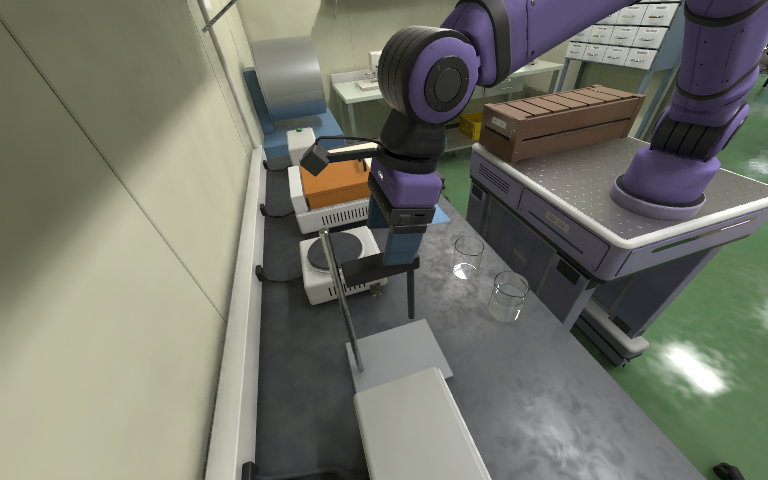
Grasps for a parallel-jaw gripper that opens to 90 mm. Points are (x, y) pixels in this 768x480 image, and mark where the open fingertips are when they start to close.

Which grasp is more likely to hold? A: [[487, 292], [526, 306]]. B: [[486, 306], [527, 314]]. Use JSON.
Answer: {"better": "A", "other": "slips"}

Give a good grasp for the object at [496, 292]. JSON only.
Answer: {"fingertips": [[487, 295], [527, 304]]}

